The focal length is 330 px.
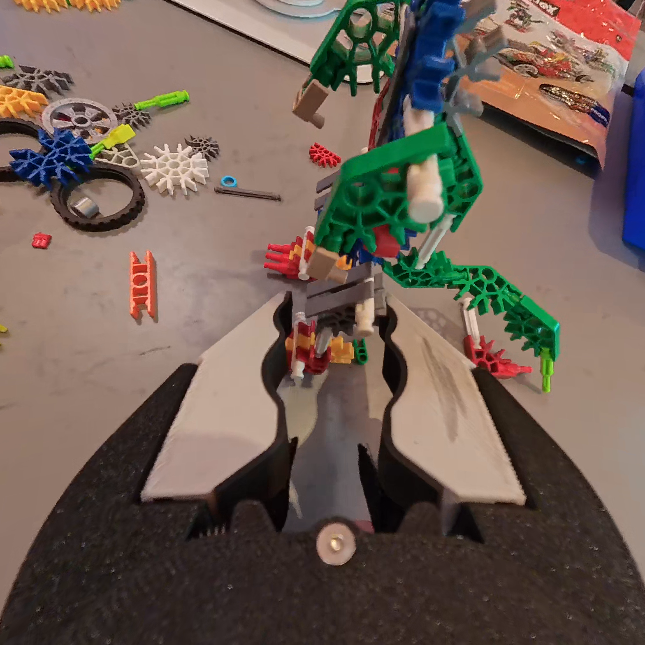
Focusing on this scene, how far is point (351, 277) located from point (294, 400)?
0.08m

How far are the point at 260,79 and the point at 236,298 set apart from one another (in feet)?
0.64

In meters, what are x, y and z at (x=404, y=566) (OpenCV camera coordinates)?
(0.012, 0.036, 0.047)

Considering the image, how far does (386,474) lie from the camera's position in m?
0.07

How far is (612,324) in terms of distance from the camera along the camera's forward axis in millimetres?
208

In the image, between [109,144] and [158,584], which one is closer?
[158,584]

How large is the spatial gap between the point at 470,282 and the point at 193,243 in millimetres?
151

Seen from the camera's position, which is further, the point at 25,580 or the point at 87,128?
the point at 87,128

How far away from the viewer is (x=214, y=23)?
0.29 m

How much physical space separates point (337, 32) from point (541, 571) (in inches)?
5.14

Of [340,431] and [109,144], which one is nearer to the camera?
[340,431]

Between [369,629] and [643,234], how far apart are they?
1.007 feet

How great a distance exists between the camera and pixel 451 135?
3.42 inches

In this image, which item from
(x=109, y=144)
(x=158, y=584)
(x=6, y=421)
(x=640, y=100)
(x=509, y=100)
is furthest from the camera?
(x=640, y=100)

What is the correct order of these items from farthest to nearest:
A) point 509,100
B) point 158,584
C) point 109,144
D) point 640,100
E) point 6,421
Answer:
point 640,100 → point 509,100 → point 109,144 → point 6,421 → point 158,584

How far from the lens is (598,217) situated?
0.25m

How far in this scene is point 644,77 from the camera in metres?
0.34

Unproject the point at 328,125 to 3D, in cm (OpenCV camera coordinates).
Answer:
(0.6, -14.8, 25.5)

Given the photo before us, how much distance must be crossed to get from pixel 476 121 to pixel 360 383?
10.21 inches

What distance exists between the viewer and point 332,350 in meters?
0.16

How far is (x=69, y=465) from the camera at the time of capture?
0.462 ft

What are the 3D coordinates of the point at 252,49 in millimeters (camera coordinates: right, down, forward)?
(-56, -223, 283)

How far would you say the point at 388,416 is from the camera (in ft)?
0.26
